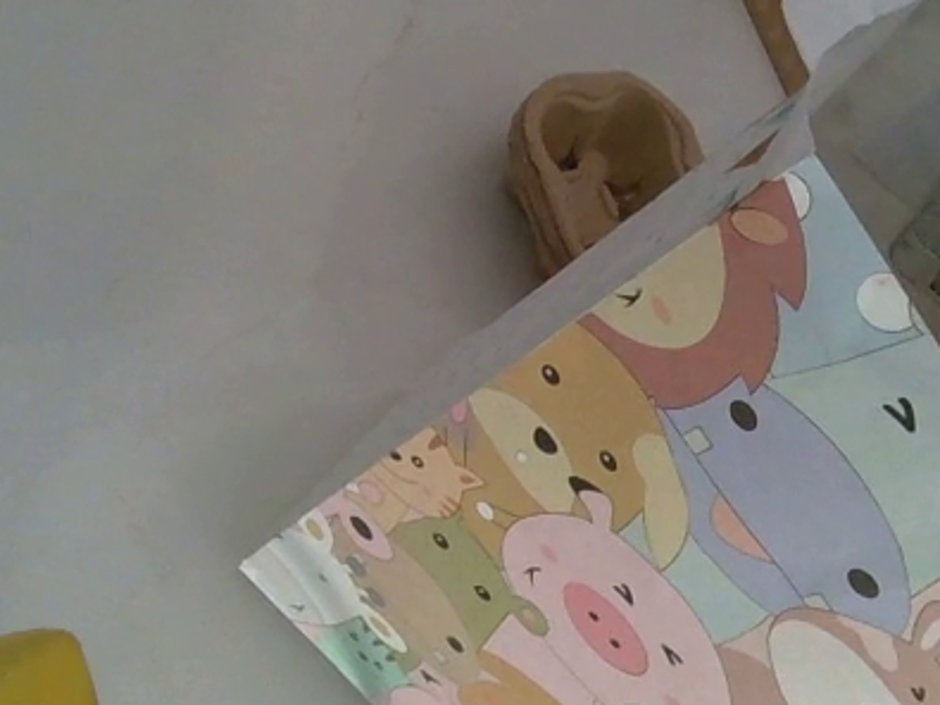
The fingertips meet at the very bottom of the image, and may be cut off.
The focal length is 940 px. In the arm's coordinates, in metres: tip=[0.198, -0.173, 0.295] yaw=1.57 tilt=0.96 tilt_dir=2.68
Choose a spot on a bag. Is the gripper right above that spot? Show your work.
Bag: pixel (712, 541)
Where the gripper would land: (91, 690)
Gap right in the picture ≈ 0.084 m
Gap up in the picture ≈ 0.027 m
Picture right, in the arm's axes = (cos(yaw), sin(yaw)) = (cos(1.57), sin(1.57)) = (0.001, 1.000)
Picture up, in the arm's axes = (-sin(yaw), cos(yaw)) = (-1.000, 0.001)
Move = gap right · picture right + gap up · picture up = 0.084 · (0.001, 1.000) + 0.027 · (-1.000, 0.001) = (-0.027, 0.084) m
Goal = tip + move = (0.198, -0.173) + (-0.027, 0.084) = (0.171, -0.089) m
Distance to move = √((-0.027)² + 0.084²) = 0.088 m
Lined up (within 0.02 m)? 0.088 ≥ 0.02, so no
